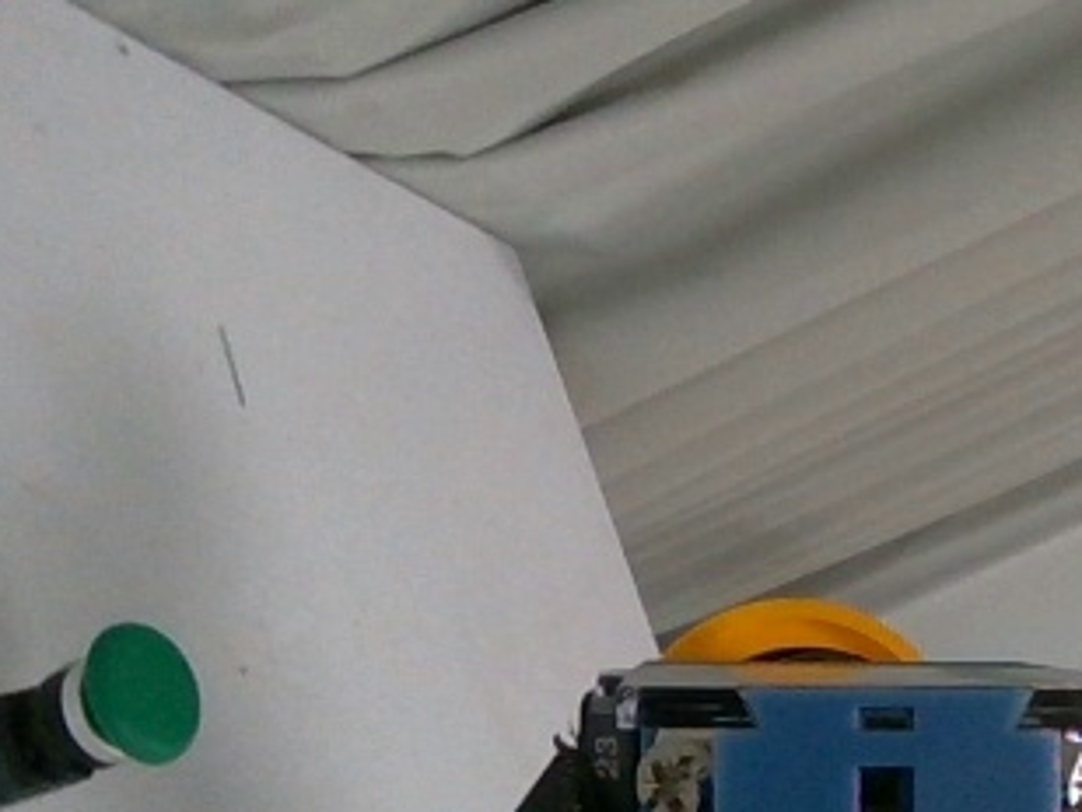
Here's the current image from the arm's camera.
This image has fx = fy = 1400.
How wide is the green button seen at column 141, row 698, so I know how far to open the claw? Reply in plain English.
Around 3.0 cm, I'd say.

